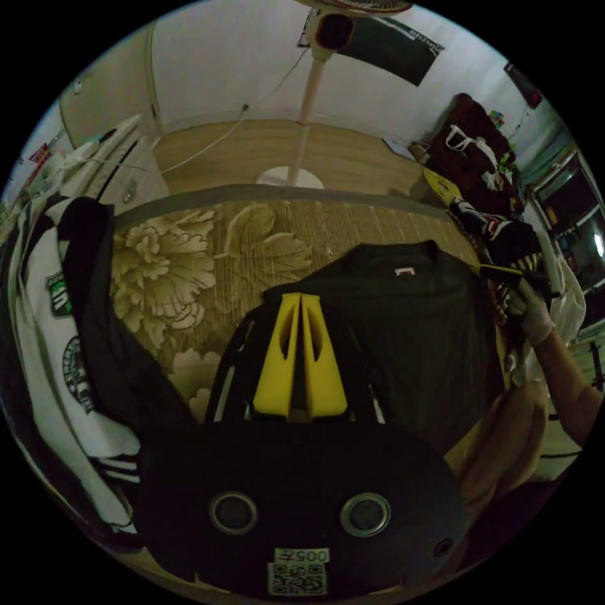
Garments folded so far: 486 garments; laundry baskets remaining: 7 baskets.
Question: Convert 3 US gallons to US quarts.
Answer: 3 US gallons equal 12 US quarts.

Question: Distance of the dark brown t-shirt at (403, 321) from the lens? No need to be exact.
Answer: about 261 mm

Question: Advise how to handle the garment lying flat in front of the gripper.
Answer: Grip it gently by the edge of the fabric and lift slowly so that it doesn't bunch up or stretch.

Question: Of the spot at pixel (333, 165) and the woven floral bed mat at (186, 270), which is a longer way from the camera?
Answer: the spot at pixel (333, 165)

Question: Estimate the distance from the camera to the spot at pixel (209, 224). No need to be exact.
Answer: about 245 mm

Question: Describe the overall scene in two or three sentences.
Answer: A dimly lit room is seen through a fisheye lens, with a dark shirt spread out on a floral mat and more clothes piled to the left and right. A yellow two-fingered gripper reaches in from the bottom, and a gloved hand is at the right. Behind the mat are a wooden floor, a standing fan and a pale wall.

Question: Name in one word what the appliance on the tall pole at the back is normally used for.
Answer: Cooling

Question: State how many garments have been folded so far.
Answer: So far, 486 garments have been folded.

